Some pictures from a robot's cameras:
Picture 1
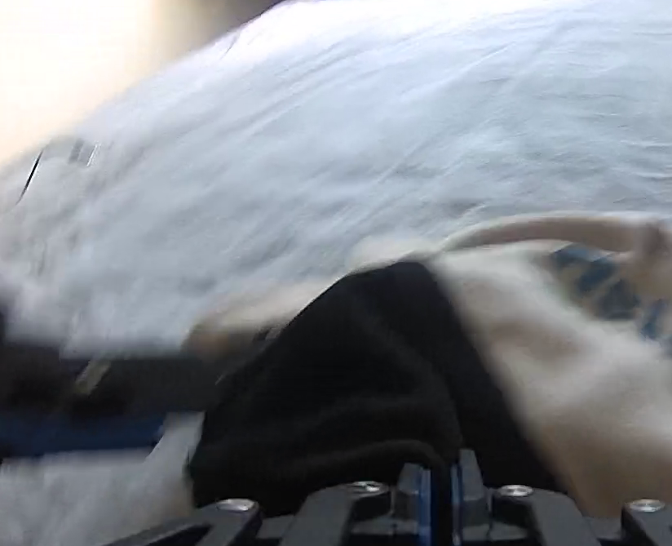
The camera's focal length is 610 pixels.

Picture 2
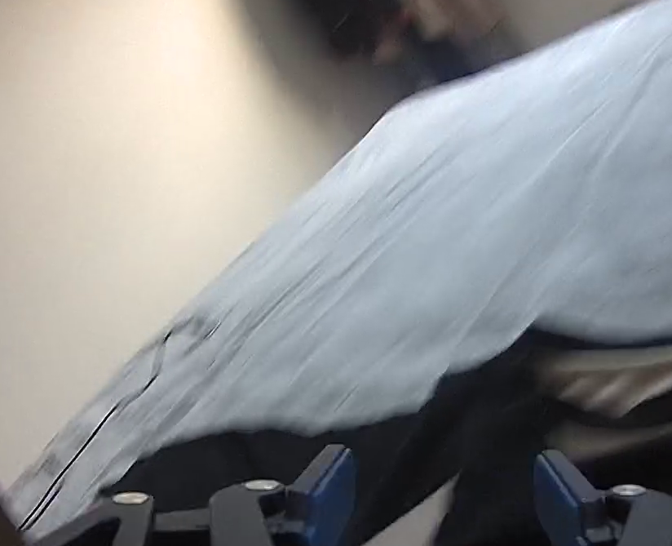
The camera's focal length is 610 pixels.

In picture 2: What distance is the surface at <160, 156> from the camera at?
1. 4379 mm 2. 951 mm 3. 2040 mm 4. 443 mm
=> 3
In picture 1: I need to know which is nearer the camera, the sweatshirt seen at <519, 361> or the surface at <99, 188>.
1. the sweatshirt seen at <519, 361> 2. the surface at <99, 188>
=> 1
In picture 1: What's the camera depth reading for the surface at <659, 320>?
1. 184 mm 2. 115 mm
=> 1
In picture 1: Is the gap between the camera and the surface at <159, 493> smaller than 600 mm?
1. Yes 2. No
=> 1
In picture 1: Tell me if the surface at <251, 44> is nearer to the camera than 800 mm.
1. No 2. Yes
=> 1
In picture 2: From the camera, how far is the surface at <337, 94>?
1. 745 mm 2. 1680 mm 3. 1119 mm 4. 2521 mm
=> 4
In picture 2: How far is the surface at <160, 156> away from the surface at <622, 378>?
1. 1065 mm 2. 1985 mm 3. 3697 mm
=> 2
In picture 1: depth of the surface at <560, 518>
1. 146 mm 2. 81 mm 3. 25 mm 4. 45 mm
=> 2
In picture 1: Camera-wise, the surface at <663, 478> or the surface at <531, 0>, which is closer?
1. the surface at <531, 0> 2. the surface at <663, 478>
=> 2
